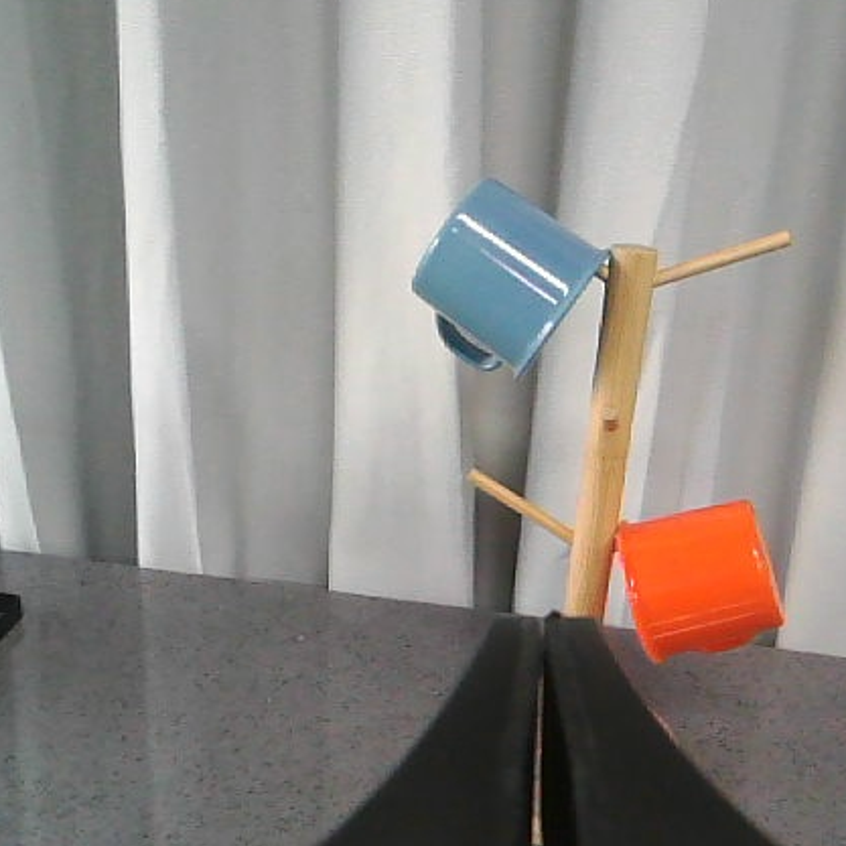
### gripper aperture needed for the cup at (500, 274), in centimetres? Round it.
7 centimetres

